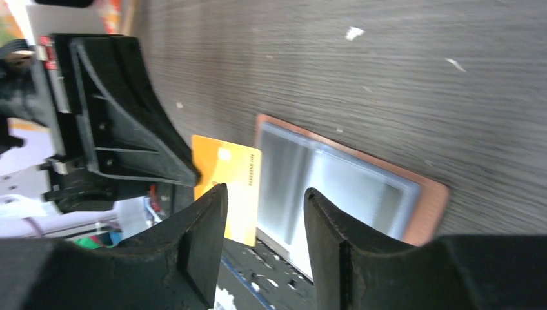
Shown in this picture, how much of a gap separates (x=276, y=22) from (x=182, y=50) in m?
0.18

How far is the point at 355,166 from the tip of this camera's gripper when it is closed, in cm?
7.0

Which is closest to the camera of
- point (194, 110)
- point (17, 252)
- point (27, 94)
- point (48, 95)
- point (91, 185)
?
point (17, 252)

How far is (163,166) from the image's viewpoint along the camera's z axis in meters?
0.21

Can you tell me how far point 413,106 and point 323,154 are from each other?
2.70 inches

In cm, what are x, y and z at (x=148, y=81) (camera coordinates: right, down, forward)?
(-9.5, -6.0, 21.7)

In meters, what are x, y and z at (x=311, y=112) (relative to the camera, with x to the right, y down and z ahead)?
(0.031, -0.034, 0.210)

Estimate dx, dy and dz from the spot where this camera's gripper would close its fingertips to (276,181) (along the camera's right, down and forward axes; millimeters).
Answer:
(9, 2, 98)

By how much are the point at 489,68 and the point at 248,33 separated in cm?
19.3

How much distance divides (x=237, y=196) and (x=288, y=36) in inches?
5.13

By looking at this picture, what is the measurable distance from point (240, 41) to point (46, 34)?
149mm

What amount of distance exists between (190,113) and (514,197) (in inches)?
13.00

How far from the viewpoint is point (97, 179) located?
423 mm

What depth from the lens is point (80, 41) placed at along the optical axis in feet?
0.57

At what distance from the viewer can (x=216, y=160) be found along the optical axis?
0.20 m

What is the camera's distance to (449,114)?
141mm

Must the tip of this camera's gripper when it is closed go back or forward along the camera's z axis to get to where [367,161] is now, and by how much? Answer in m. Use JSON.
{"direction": "forward", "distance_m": 0.030}

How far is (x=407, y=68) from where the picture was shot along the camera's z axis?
15.4 cm

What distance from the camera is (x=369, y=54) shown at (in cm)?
17.0

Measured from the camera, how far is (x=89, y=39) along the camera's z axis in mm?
177

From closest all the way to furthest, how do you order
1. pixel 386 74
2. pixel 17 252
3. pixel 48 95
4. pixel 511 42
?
pixel 17 252
pixel 511 42
pixel 386 74
pixel 48 95

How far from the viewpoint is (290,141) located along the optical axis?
228mm

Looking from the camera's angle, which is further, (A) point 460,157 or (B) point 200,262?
(A) point 460,157

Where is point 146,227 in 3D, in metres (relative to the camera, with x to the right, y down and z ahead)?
(-0.254, 0.142, 0.572)

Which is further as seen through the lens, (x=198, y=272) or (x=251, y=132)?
(x=251, y=132)

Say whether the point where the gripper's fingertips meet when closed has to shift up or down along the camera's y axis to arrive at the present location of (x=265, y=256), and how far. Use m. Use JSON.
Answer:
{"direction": "down", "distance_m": 0.078}

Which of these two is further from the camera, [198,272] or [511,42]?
[511,42]
